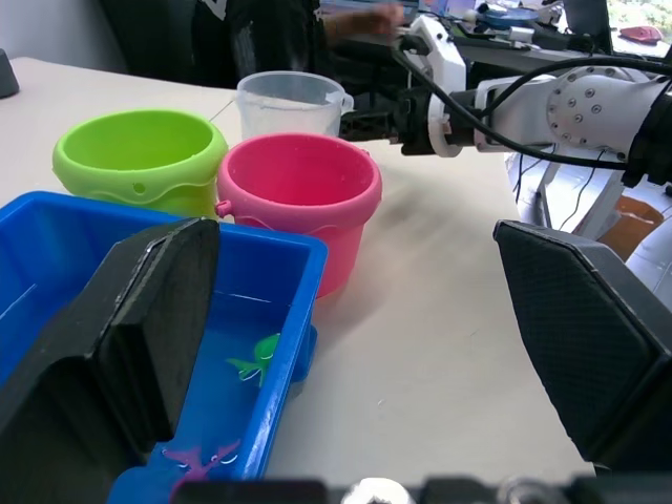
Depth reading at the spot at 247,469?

153 mm

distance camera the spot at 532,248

84 mm

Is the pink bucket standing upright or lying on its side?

Standing upright

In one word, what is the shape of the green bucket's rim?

Round

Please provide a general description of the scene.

A light-coloured table holds a blue bin with small colourful toys inside, next to green, pink and clear containers. Dark gripper fingers appear on both sides of the view, and a white and black robotic arm extends in from the right. A person in dark clothing and a cluttered desk are visible in the background.

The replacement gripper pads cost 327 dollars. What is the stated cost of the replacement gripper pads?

The replacement gripper pads cost 327 dollars.

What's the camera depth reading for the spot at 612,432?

64 mm

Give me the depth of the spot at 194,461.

214 mm

